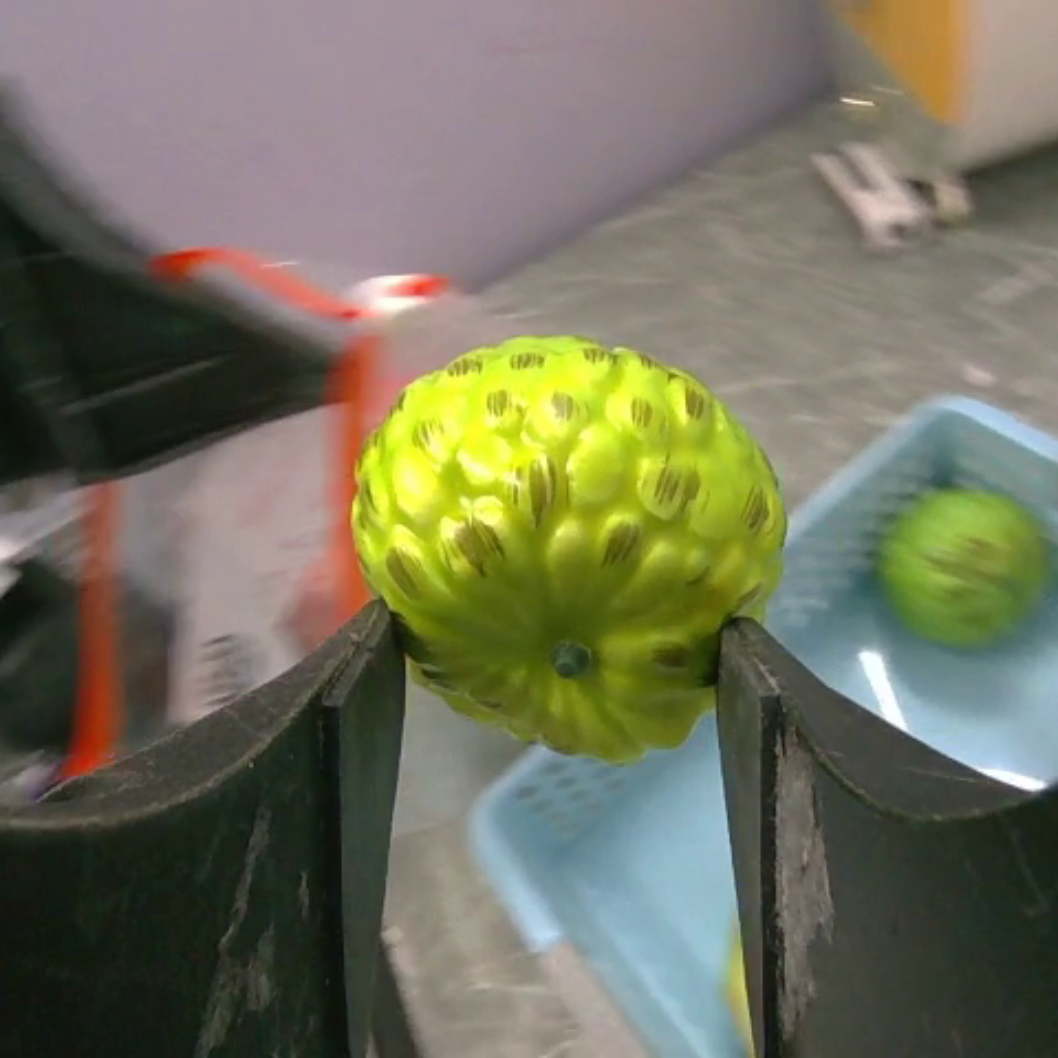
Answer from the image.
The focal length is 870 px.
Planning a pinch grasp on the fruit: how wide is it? ~2.5 inches
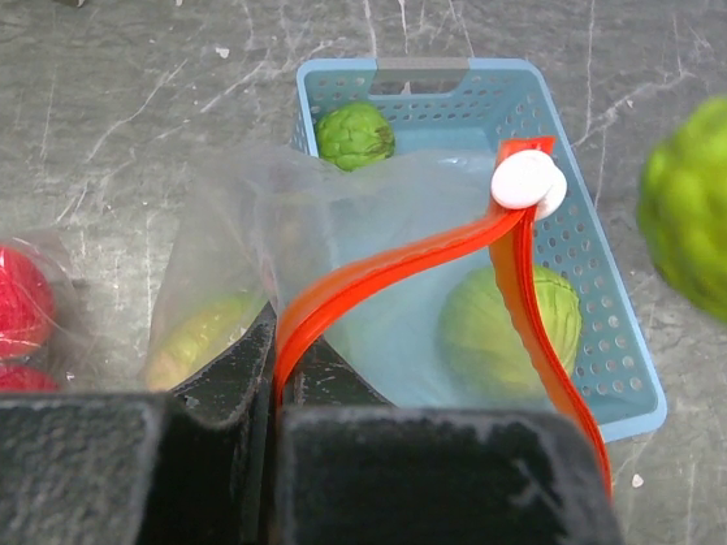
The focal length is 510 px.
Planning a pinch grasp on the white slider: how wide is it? ~0.7 inches
